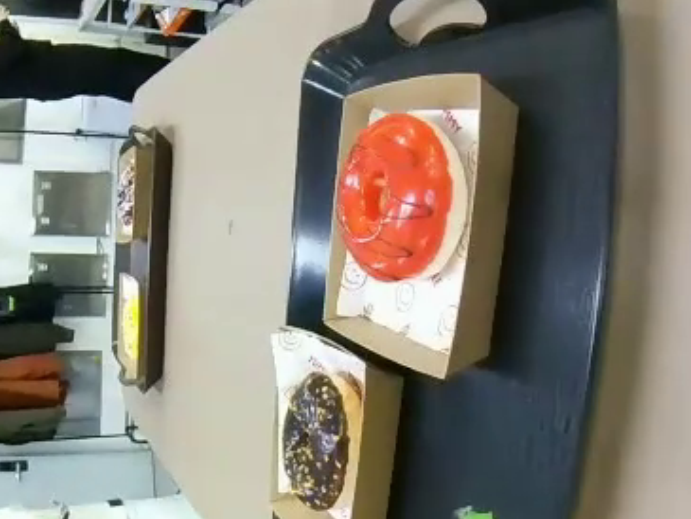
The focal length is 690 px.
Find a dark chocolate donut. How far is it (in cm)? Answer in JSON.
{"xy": [320, 438], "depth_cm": 44.9}
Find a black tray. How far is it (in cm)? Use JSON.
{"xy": [568, 345], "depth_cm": 28.6}
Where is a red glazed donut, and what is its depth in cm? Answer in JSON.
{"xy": [402, 194], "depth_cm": 34.5}
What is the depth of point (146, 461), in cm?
456.4
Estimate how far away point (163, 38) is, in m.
3.733
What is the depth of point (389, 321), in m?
0.376
